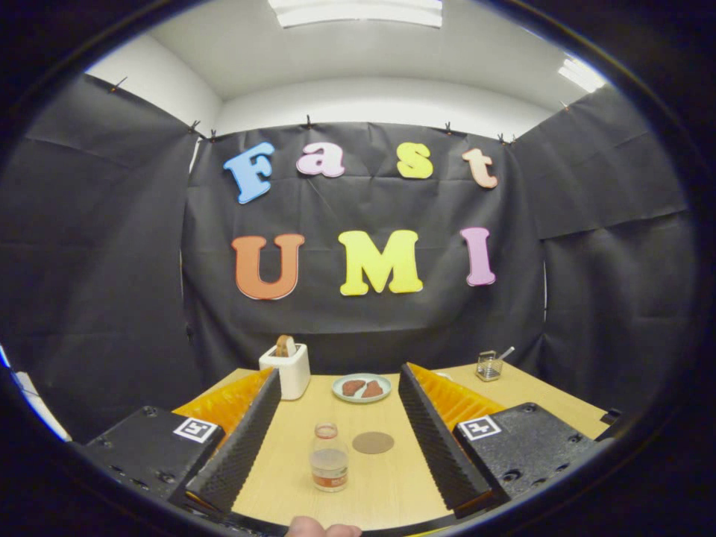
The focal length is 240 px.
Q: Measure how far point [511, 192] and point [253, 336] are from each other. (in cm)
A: 159.2
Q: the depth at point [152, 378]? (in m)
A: 0.613
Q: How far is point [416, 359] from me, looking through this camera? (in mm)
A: 954
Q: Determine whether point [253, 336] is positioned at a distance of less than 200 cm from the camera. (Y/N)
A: Y.
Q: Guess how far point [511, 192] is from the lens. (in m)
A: 1.152
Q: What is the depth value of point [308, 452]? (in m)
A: 0.369
